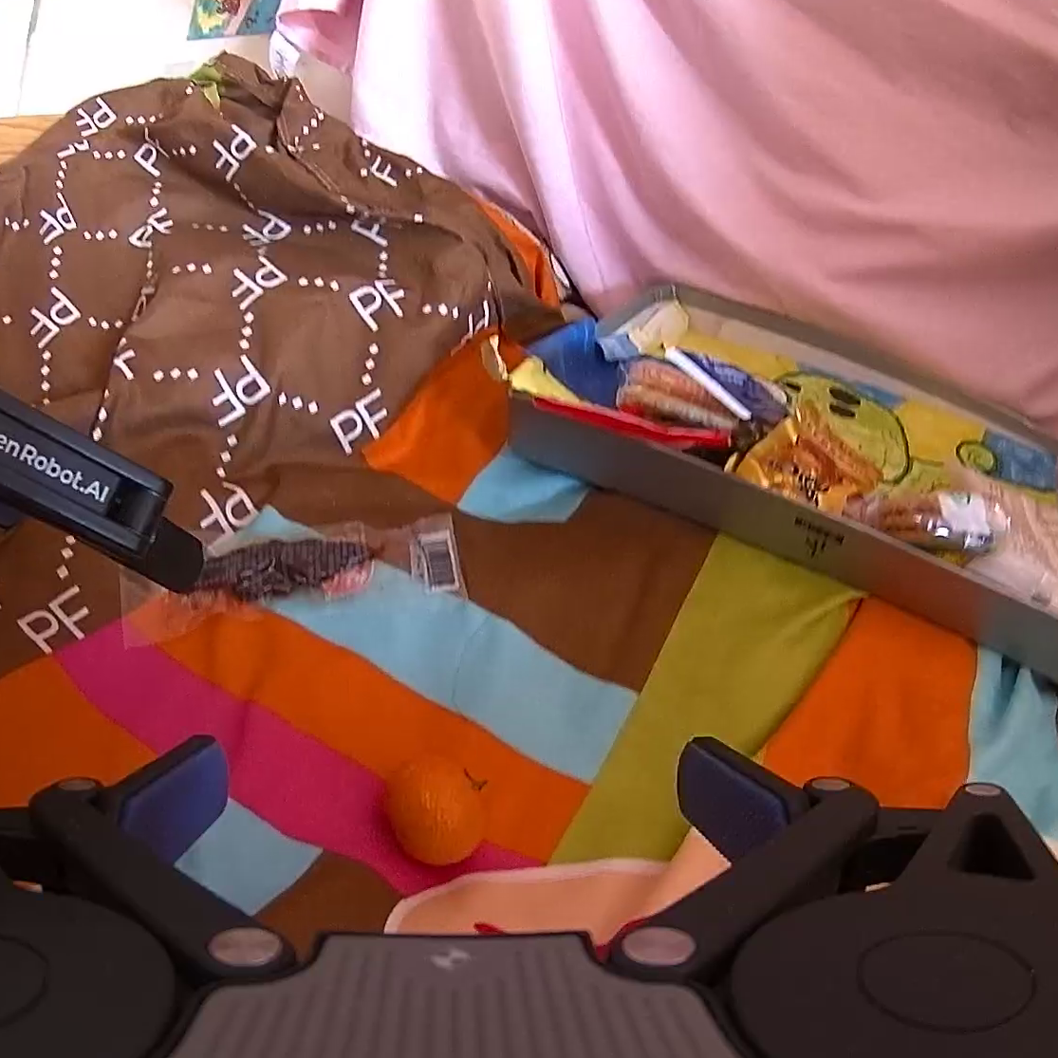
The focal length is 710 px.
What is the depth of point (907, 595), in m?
0.27
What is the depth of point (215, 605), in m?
0.28
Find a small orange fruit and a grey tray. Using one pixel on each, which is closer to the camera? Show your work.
Small orange fruit: pixel (436, 811), depth ≈ 20.8 cm
Grey tray: pixel (807, 531), depth ≈ 28.0 cm
Comparison: 20.8 < 28.0
Answer: small orange fruit
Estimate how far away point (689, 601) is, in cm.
28.6
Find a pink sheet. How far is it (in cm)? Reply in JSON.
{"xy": [778, 104], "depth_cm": 40.2}
